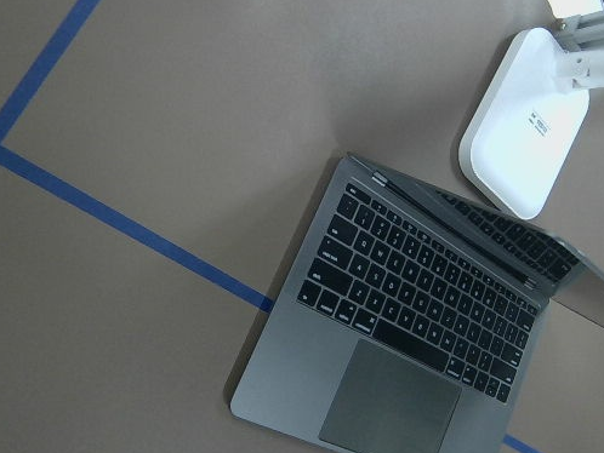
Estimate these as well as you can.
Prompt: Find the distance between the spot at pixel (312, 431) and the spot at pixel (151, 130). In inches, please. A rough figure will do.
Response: About 10 in, straight-line.

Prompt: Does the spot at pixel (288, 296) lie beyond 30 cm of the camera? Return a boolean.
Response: true

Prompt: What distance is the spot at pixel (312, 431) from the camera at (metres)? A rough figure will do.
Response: It's roughly 0.44 m from the lens.

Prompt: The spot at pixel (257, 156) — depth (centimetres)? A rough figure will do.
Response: About 41 cm.

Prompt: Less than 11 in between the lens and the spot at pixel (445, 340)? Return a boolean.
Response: false

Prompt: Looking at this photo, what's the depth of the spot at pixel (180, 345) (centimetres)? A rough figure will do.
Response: The spot at pixel (180, 345) sits about 39 cm away.

